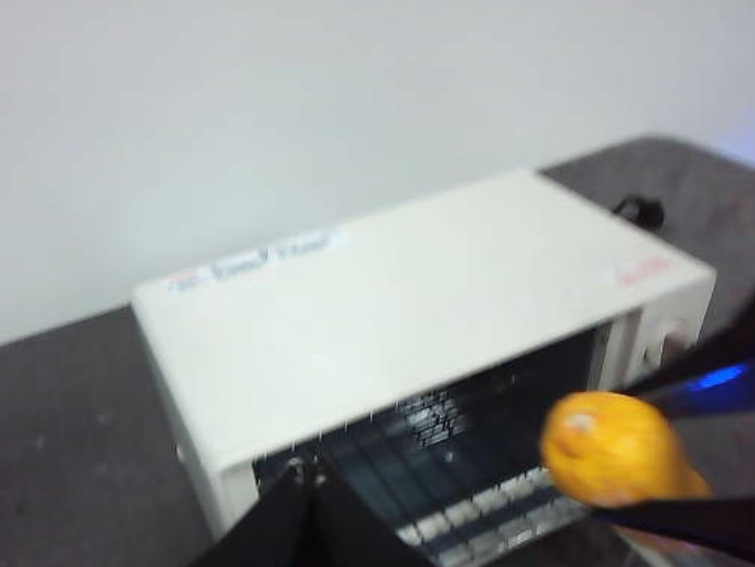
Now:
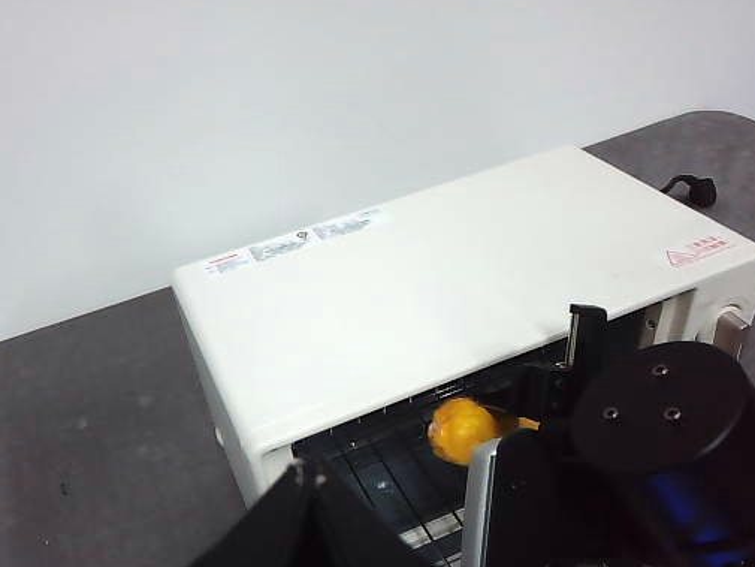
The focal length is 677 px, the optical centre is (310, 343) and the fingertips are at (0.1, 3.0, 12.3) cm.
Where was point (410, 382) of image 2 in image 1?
[370, 398]
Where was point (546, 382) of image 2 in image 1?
[500, 401]
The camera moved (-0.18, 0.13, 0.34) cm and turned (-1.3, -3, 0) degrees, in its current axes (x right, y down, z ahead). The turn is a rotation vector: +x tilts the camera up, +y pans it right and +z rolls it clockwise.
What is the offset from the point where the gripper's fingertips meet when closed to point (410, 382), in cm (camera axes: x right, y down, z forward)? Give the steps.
Match in image 1: (370, 398)
Lens distortion: small
With the camera's turn undone = (370, 398) rotated by (1.3, 3, 0) degrees = (406, 383)
Parallax in x = 406 − 410 = -4 px, too small to triangulate
Depth by eye ≈ 38.2 cm
Right of the camera = (x − centre x) × depth ÷ focal length = (410 − 310) × 38.2 ÷ 677 = 5.6 cm
Down from the camera = (y − centre y) × depth ÷ focal length = (382 − 343) × 38.2 ÷ 677 = 2.2 cm
From the fingertips = (right, down, depth) − fingertips = (5.6, 2.2, 38.2) − (0.1, 3.0, 12.3) = (5.5, -0.8, 25.9) cm
Is that point where the fingertips would close? no
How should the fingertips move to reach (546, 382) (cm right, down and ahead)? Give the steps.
Match in image 1: (500, 401)
Lens distortion: small
With the camera's turn undone = (500, 401) rotated by (1.3, 3, 0) degrees = (538, 386)
Parallax in x = 538 − 546 = -8 px, too small to triangulate
Depth by eye ≈ 31.6 cm
Right of the camera = (x − centre x) × depth ÷ focal length = (546 − 310) × 31.6 ÷ 677 = 11.0 cm
Down from the camera = (y − centre y) × depth ÷ focal length = (382 − 343) × 31.6 ÷ 677 = 1.8 cm
From the fingertips = (right, down, depth) − fingertips = (11.0, 1.8, 31.6) − (0.1, 3.0, 12.3) = (10.9, -1.2, 19.3) cm
Is that point where the fingertips would close? no
